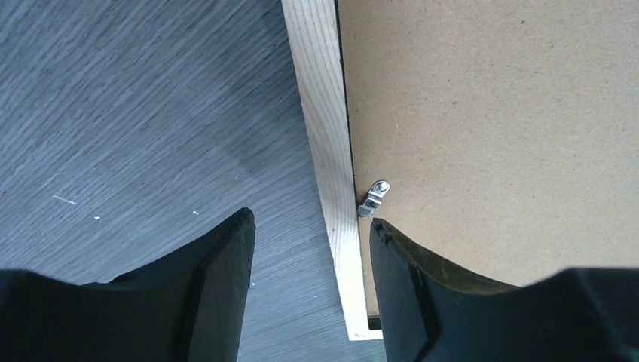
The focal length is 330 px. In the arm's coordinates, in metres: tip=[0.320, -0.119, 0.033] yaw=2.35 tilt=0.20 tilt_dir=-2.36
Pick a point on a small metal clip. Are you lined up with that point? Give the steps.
Small metal clip: pixel (378, 190)
Going straight down, the gripper lands at: (313, 189)
Gap right in the picture ~ 0.031 m
Gap up in the picture ~ 0.010 m
Picture right, in the arm's axes = (cos(yaw), sin(yaw)) = (cos(2.35), sin(2.35)) = (-0.703, 0.711)
Picture up, in the arm's axes = (-sin(yaw), cos(yaw)) = (-0.711, -0.703)
Move = gap right * picture right + gap up * picture up = 0.031 * (-0.703, 0.711) + 0.010 * (-0.711, -0.703) = (-0.029, 0.015) m
New position = tip + move = (0.320, -0.119) + (-0.029, 0.015) = (0.291, -0.104) m
Length of the move = sqrt((-0.029)**2 + 0.015**2) = 0.033 m
Lined up (within 0.02 m)? 0.033 >= 0.02, so no
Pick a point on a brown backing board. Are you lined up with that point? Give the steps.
Brown backing board: pixel (493, 83)
Going straight down, the gripper lands at: (313, 189)
Gap right in the picture ~ 0.068 m
Gap up in the picture ~ 0.062 m
Picture right, in the arm's axes = (cos(yaw), sin(yaw)) = (cos(2.35), sin(2.35)) = (-0.703, 0.711)
Picture up, in the arm's axes = (-sin(yaw), cos(yaw)) = (-0.711, -0.703)
Move = gap right * picture right + gap up * picture up = 0.068 * (-0.703, 0.711) + 0.062 * (-0.711, -0.703) = (-0.092, 0.005) m
New position = tip + move = (0.320, -0.119) + (-0.092, 0.005) = (0.228, -0.114) m
Length of the move = sqrt((-0.092)**2 + 0.005**2) = 0.092 m
Lined up (within 0.02 m)? 0.092 >= 0.02, so no
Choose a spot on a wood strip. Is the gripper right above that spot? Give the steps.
Wood strip: pixel (309, 15)
Going straight down, the gripper lands at: (313, 189)
Gap right in the picture ~ 0.000 m
Gap up in the picture ~ 0.087 m
Picture right, in the arm's axes = (cos(yaw), sin(yaw)) = (cos(2.35), sin(2.35)) = (-0.703, 0.711)
Picture up, in the arm's axes = (-sin(yaw), cos(yaw)) = (-0.711, -0.703)
Move = gap right * picture right + gap up * picture up = 0.000 * (-0.703, 0.711) + 0.087 * (-0.711, -0.703) = (-0.062, -0.061) m
New position = tip + move = (0.320, -0.119) + (-0.062, -0.061) = (0.258, -0.180) m
Length of the move = sqrt((-0.062)**2 + (-0.061)**2) = 0.087 m
Lined up (within 0.02 m)? 0.087 >= 0.02, so no
